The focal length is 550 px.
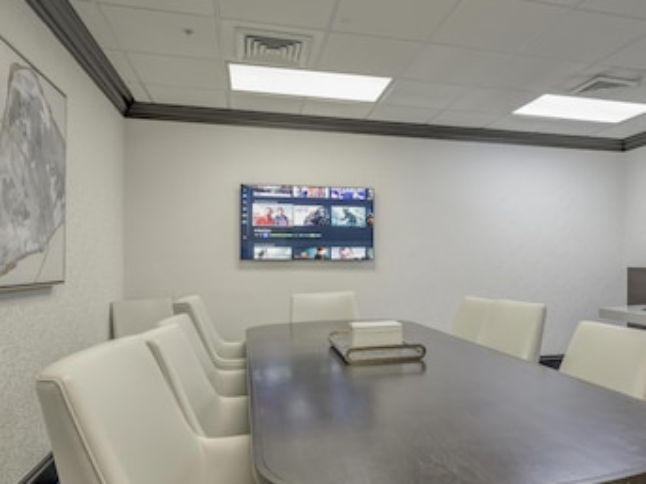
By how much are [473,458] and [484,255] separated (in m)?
4.74

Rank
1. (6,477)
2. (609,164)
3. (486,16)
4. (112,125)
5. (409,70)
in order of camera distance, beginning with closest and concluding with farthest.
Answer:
(6,477) → (486,16) → (409,70) → (112,125) → (609,164)

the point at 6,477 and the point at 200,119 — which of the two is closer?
the point at 6,477

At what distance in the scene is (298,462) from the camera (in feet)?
3.70

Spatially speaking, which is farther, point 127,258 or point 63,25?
point 127,258

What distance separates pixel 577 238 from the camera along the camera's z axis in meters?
5.72

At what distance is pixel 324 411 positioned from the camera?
152cm

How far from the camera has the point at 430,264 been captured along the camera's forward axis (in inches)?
217

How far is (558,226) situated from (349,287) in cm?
242

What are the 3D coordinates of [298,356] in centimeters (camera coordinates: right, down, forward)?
(-10, 52, 247)

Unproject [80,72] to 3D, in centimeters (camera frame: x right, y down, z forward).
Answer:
(-152, -108, 398)

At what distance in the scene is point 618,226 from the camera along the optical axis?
5.78 meters

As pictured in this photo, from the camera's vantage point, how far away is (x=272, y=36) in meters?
3.61

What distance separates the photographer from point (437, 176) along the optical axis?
18.3 feet

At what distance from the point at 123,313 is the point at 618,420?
4082mm

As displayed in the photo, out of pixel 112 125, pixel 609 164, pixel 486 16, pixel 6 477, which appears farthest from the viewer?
pixel 609 164

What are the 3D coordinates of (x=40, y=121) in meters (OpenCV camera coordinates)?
(-1.39, -0.59, 3.14)

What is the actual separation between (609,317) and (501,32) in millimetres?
3377

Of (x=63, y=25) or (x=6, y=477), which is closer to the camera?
(x=6, y=477)

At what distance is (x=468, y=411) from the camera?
4.72 ft

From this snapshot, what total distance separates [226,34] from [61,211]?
1432 mm

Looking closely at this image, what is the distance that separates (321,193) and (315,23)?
7.02 feet

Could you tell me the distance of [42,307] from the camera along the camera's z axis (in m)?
3.20
